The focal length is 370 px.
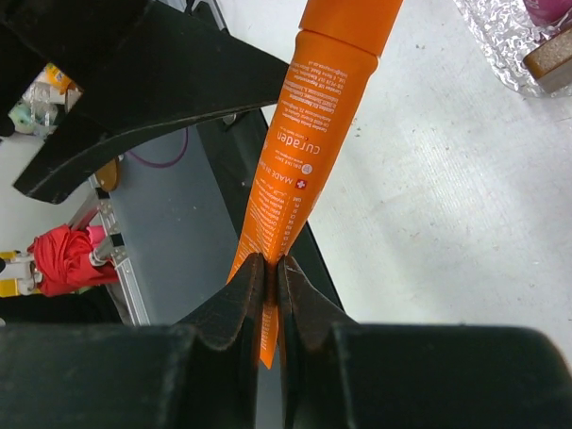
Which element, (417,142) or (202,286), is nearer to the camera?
(417,142)

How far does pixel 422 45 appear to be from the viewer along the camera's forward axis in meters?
0.374

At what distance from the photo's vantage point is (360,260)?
17.68 inches

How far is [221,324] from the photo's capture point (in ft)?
0.255

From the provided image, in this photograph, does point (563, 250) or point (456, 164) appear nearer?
point (563, 250)

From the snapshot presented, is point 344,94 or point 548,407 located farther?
point 344,94

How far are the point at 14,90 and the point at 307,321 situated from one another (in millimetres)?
151

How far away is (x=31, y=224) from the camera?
1.559 m

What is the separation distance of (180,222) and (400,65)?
46.4 cm

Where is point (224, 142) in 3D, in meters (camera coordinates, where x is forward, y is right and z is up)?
(0.581, -0.097, 0.112)

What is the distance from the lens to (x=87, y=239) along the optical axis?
932 millimetres

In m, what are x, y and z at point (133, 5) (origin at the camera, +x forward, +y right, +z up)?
(0.152, -0.063, 0.087)

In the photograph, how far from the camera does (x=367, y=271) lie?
1.456 feet

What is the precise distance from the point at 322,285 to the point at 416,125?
9.05 inches

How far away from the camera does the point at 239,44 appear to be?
0.150m

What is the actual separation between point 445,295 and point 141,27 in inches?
14.33

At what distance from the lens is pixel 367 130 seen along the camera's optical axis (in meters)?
0.424
